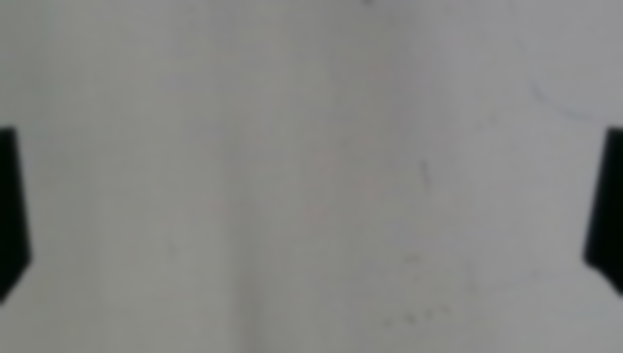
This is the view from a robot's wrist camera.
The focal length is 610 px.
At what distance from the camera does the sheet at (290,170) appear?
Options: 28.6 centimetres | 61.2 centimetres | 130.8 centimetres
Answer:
28.6 centimetres
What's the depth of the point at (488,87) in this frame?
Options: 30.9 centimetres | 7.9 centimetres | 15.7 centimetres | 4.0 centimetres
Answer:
30.9 centimetres
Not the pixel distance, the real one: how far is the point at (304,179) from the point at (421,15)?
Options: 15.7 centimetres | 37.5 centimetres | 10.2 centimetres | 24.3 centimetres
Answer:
10.2 centimetres
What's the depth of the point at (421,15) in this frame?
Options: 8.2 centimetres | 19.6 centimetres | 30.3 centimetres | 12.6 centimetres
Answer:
30.3 centimetres
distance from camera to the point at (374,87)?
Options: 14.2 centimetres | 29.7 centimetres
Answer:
29.7 centimetres
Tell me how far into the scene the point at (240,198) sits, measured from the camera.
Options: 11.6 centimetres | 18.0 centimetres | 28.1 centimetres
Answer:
28.1 centimetres
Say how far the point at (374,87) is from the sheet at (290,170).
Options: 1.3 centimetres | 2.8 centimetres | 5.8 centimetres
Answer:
5.8 centimetres
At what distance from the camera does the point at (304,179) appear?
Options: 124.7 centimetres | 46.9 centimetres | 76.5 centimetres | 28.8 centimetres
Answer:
28.8 centimetres
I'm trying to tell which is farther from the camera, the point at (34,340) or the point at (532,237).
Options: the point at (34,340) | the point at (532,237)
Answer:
the point at (532,237)
